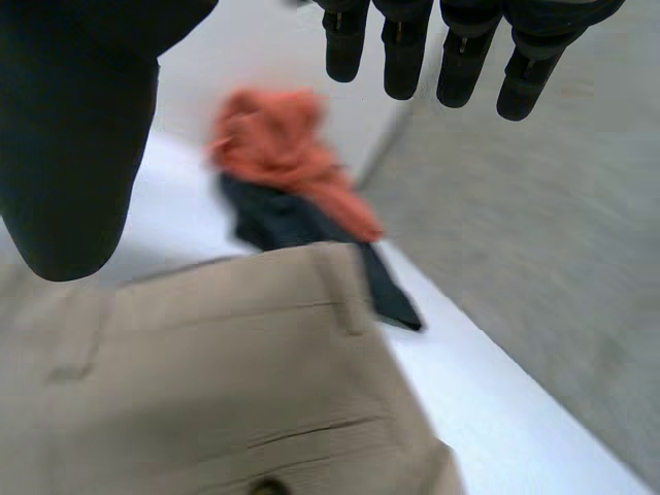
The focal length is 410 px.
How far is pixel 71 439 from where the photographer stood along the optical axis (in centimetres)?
20.5

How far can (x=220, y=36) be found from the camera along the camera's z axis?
25.54 inches

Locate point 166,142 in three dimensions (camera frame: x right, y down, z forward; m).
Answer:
(-0.256, -0.162, 0.649)

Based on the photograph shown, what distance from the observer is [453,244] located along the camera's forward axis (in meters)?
0.776

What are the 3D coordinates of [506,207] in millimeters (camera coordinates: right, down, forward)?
(317, -64, 711)

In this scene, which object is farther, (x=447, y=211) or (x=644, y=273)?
(x=447, y=211)

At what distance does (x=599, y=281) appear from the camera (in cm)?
58.7

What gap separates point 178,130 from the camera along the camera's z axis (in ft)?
2.283

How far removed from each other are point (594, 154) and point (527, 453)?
1.507ft

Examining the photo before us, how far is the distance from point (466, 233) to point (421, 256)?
0.346ft

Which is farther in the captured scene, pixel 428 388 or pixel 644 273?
pixel 644 273

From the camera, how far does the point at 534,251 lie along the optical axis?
0.662 metres

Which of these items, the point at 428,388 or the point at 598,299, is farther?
the point at 598,299

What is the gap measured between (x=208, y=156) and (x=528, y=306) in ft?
1.889

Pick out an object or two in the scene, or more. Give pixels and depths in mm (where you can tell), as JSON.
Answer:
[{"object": "tan garment", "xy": [228, 392]}, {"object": "dark cloth", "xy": [300, 232], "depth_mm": 535}, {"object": "orange cloth", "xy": [279, 144], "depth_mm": 643}]

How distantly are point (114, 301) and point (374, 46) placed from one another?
748 millimetres

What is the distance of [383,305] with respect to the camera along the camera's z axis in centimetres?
49.0

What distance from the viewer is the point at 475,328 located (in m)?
0.691
